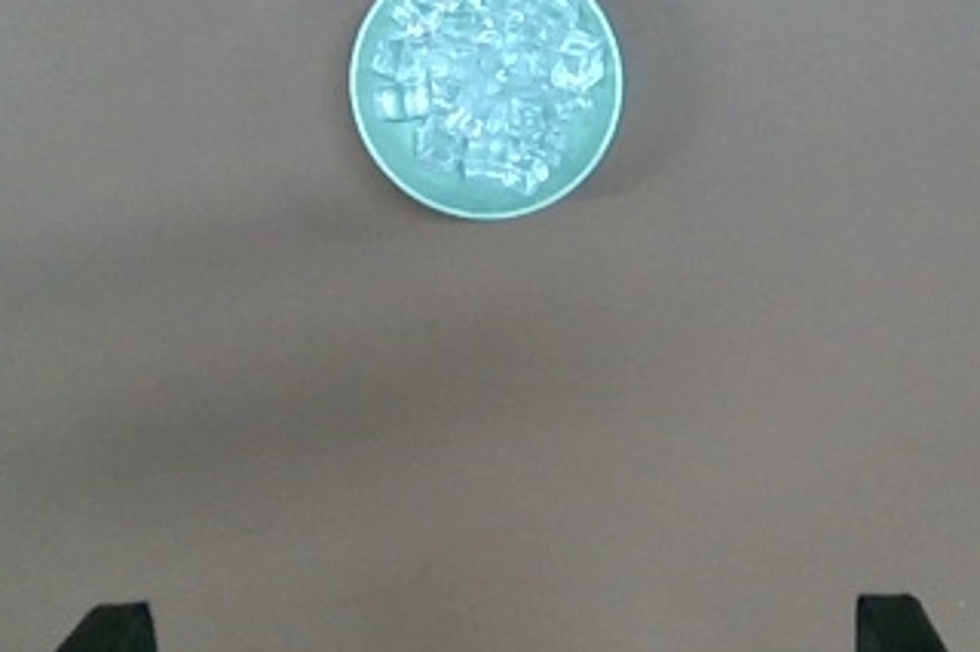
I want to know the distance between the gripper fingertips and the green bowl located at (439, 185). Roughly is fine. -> Approx. 18 in.
